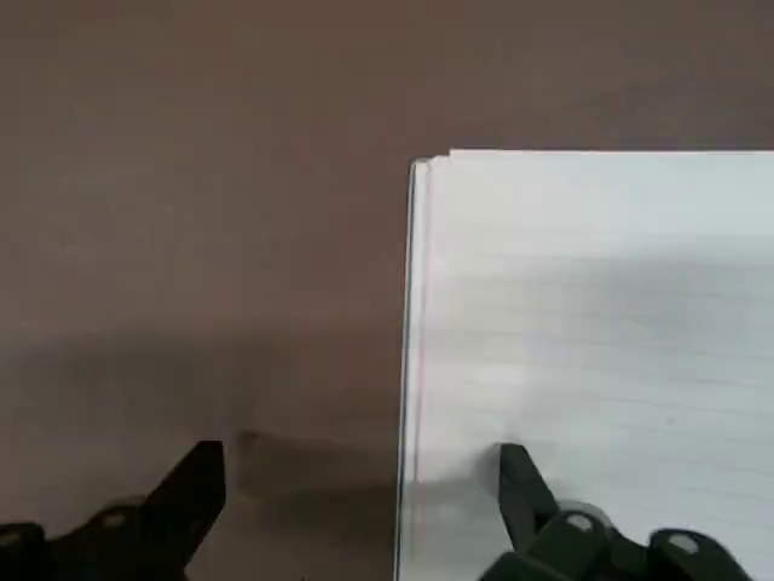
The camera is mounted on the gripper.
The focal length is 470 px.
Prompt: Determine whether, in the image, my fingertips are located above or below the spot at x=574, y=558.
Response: Above.

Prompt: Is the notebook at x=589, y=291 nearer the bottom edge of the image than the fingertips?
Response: No.

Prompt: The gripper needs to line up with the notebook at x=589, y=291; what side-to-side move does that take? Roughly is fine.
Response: 0.07 m right.

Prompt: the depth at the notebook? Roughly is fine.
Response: 0.14 m.

